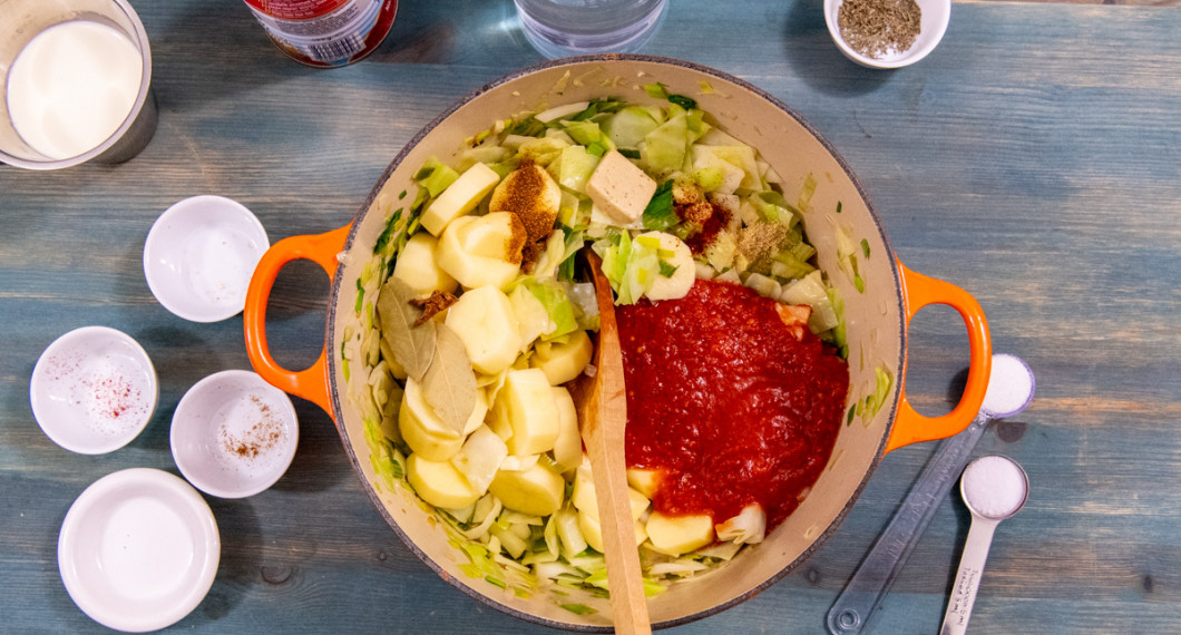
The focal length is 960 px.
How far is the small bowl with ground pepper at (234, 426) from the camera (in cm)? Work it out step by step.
Edges: (169, 434), (299, 434)
Actual size ≈ 7.3 cm
Size in the image = 299 − 169 = 130 px
Distance from the camera = focal length × actual size / size in the image = 960 × 7.3 / 130 = 53.9 cm
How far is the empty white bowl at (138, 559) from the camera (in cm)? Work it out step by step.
Edges: (138, 467), (138, 632)
Actual size ≈ 9.2 cm
Size in the image = 632 − 467 = 165 px
Distance from the camera = focal length × actual size / size in the image = 960 × 9.2 / 165 = 53.5 cm
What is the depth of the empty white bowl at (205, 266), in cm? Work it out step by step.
Edges: (205, 195), (205, 322)
Actual size ≈ 7.3 cm
Size in the image = 322 − 195 = 127 px
Distance from the camera = focal length × actual size / size in the image = 960 × 7.3 / 127 = 55.2 cm
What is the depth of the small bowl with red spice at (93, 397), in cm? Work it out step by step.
Edges: (29, 390), (159, 390)
Actual size ≈ 7.4 cm
Size in the image = 159 − 29 = 130 px
Distance from the camera = focal length × actual size / size in the image = 960 × 7.4 / 130 = 54.6 cm
